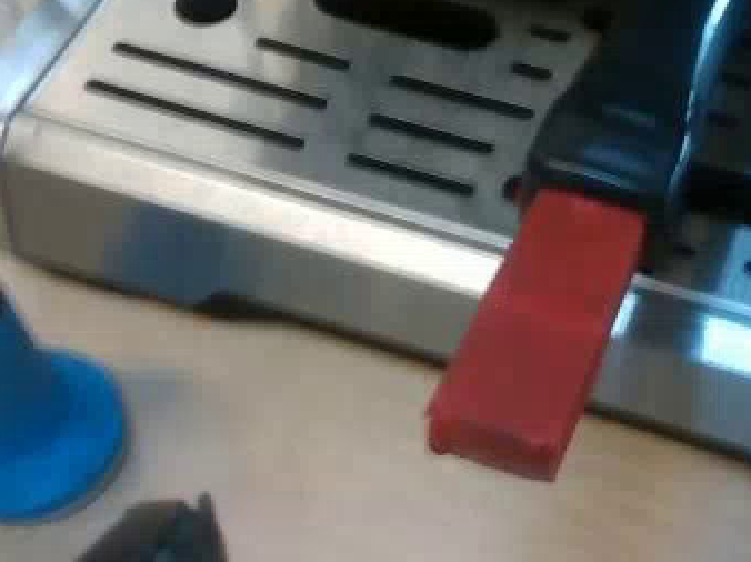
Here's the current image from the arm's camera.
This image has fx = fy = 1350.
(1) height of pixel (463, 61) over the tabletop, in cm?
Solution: 5.7 centimeters
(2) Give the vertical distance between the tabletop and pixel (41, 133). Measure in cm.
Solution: 5.7 centimeters
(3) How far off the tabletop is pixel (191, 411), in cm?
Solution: 0.0 centimeters
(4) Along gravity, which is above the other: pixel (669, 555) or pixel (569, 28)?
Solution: pixel (569, 28)
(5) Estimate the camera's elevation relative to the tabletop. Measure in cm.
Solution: 33.8 centimeters
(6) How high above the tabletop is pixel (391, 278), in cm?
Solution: 4.9 centimeters
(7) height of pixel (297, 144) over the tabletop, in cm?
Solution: 5.3 centimeters
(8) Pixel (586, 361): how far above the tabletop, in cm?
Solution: 16.0 centimeters
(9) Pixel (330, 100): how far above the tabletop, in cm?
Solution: 5.7 centimeters
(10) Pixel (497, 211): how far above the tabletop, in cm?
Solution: 5.7 centimeters
